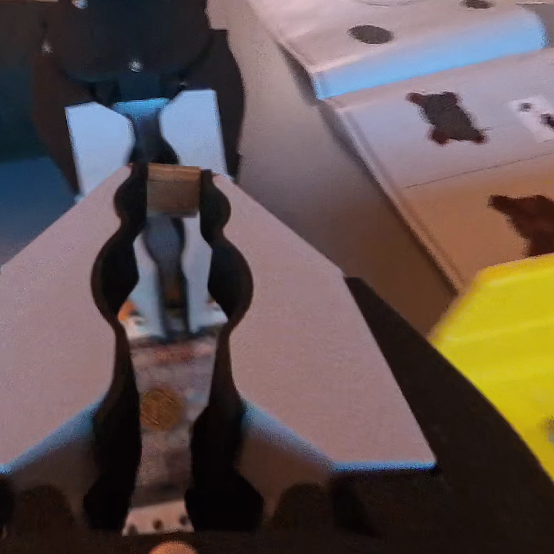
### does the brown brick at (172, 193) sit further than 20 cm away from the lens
Nope

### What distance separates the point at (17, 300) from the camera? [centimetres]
8.3 cm

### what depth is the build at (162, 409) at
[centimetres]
18.5 cm

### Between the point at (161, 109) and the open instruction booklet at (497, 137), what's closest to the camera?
The point at (161, 109)

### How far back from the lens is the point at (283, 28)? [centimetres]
41.9 cm

